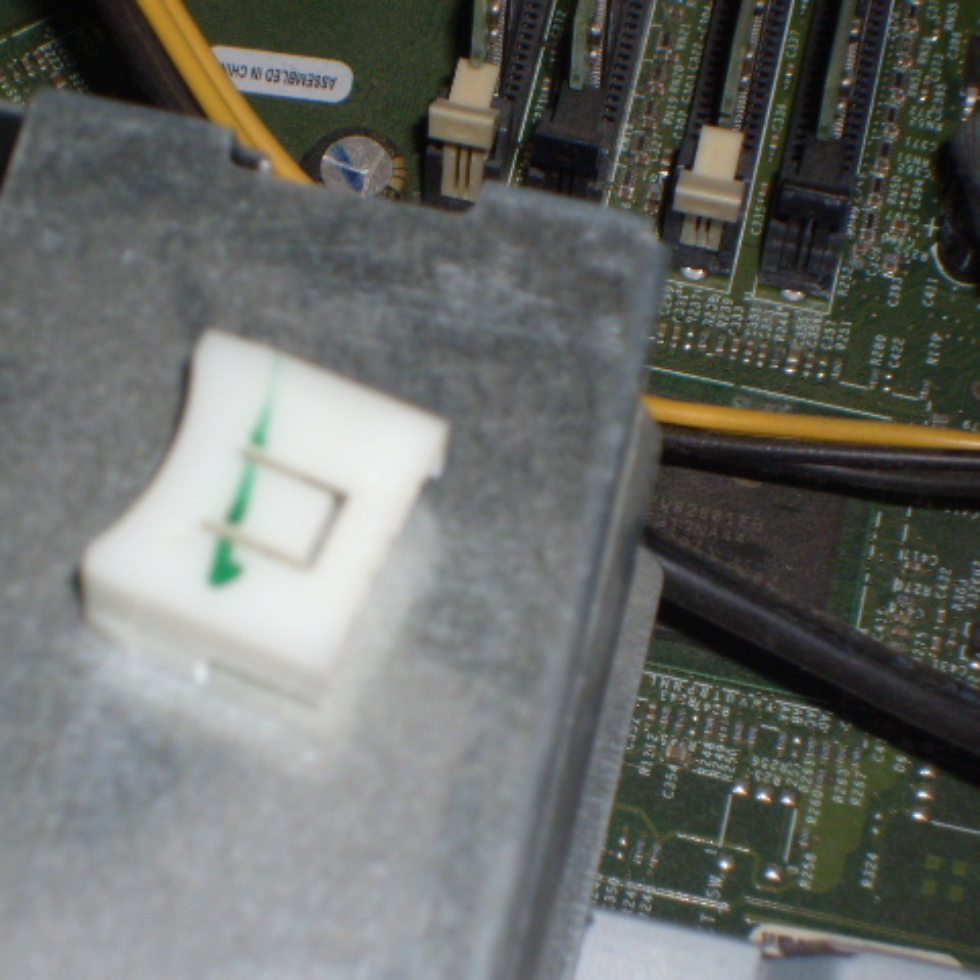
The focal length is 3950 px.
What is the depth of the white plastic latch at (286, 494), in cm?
28.4
